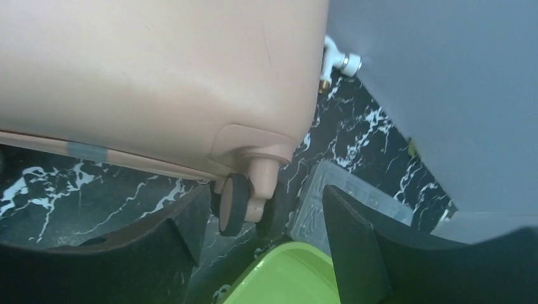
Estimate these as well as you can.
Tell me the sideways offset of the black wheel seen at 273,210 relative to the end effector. I'd say 6 mm to the right.
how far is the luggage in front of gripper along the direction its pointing It's 67 mm.
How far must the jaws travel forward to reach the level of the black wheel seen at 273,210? About 32 mm, forward only.
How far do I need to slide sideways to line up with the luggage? Looks like 66 mm to the left.
